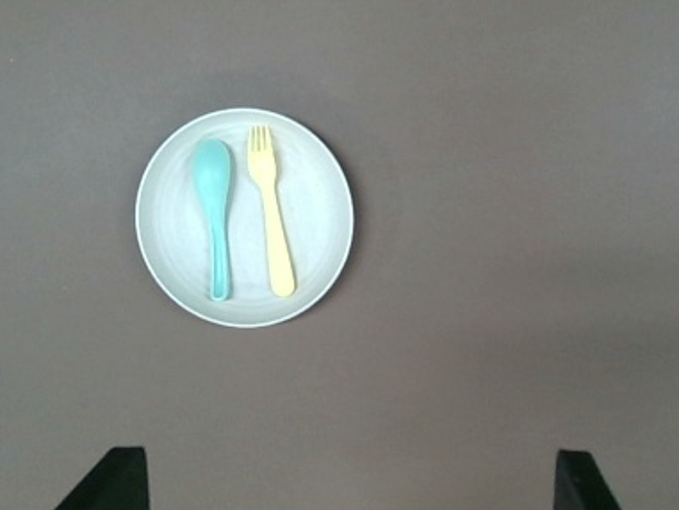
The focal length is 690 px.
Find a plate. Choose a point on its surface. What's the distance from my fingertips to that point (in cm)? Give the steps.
Where the fingertips would meet: at (352, 495), depth ≈ 16.4 cm
Plate: at (328, 200), depth ≈ 64.1 cm
Forward = object depth - fingertip depth = 64.1 - 16.4 = 47.7 cm
Right of the fingertips ≈ -5.2 cm
Down from the fingertips ≈ -9.3 cm
Distance = sqrt(forward^2 + right^2 + down^2) = sqrt(47.7^2 + (-5.2)^2 + (-9.3)^2) = 48.9 cm
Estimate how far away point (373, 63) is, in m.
0.636
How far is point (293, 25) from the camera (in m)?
0.634
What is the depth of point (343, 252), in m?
0.635
